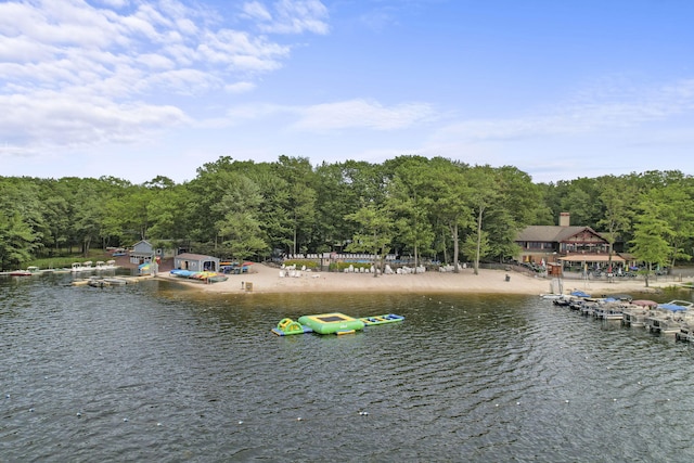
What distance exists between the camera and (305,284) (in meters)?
59.1

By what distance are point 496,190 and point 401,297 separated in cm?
2931

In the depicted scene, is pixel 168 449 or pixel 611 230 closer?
pixel 168 449

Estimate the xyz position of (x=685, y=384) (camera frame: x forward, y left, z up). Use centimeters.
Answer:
(2716, -2009, -906)

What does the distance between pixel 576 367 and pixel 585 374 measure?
134 centimetres

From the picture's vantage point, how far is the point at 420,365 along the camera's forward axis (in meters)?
29.6

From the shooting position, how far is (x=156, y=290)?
56688mm

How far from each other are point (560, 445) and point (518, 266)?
57.9 meters

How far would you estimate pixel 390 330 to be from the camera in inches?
1516

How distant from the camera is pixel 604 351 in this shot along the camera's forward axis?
109 feet

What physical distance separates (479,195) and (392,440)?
178 feet

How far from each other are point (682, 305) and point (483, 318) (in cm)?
2230

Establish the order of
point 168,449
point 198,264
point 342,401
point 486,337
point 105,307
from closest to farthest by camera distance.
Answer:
point 168,449
point 342,401
point 486,337
point 105,307
point 198,264

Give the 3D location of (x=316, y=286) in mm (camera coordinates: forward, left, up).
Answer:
(58125, 3921, -7017)

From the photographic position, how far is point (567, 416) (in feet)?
74.9

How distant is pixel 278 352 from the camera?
31.8m

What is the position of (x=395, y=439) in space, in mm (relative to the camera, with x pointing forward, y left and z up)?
(20375, -2146, -9260)

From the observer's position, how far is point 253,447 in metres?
19.5

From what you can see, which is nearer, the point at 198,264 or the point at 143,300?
the point at 143,300

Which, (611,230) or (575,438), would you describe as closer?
(575,438)

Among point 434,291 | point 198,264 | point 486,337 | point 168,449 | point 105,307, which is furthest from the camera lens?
point 198,264

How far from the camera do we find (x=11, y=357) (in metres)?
29.6

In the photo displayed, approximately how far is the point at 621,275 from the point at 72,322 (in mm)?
69347
